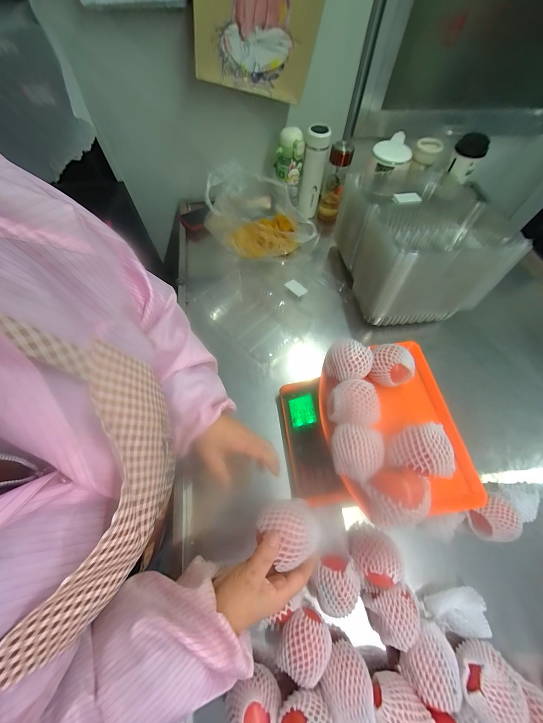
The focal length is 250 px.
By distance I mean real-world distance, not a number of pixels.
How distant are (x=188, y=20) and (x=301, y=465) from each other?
93.0 centimetres

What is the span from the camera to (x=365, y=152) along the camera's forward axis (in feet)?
2.717

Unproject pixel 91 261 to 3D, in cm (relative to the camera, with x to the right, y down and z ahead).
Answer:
(-14.4, -8.0, 19.8)

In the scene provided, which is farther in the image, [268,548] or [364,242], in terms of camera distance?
[364,242]

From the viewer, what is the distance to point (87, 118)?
55.3 cm

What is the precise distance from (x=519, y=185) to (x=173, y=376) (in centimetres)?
132.8

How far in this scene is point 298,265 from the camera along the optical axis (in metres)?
0.788

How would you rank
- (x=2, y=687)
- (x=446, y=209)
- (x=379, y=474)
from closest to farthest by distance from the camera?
(x=2, y=687) < (x=379, y=474) < (x=446, y=209)

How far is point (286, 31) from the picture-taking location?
50.2cm

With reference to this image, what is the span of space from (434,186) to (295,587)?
920mm

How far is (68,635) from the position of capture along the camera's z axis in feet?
0.611

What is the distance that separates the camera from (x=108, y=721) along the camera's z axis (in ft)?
0.688

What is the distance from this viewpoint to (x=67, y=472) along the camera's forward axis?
169 millimetres

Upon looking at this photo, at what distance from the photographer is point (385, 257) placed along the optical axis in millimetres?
510

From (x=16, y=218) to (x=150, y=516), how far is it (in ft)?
0.851

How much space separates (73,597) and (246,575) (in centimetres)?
17.2

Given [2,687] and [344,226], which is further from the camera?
[344,226]

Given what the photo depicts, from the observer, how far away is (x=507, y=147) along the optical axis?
31.85 inches

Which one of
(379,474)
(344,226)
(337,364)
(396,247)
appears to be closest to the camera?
(379,474)

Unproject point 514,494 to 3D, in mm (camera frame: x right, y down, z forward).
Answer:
(446, 243, 453)

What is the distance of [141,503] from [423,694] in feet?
1.500

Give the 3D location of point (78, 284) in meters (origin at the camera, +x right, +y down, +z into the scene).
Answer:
(-0.154, -0.062, 0.198)

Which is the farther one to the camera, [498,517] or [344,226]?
[344,226]
